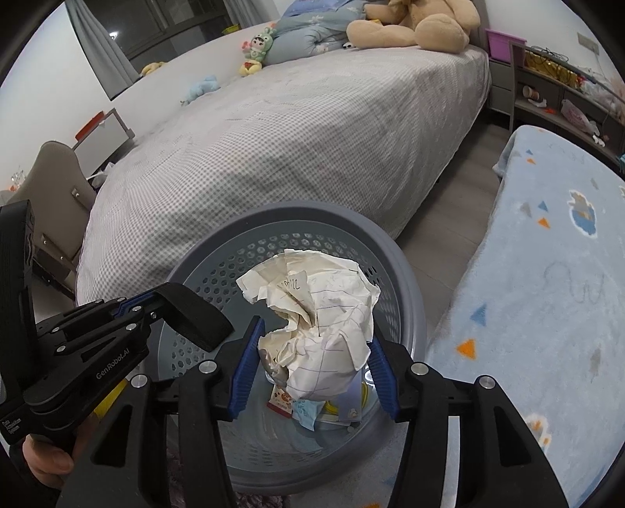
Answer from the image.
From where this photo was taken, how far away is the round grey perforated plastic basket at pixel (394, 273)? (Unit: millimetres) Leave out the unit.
158
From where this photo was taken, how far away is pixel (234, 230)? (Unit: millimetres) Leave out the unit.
261
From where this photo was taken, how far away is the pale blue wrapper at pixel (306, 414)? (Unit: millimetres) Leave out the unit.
310
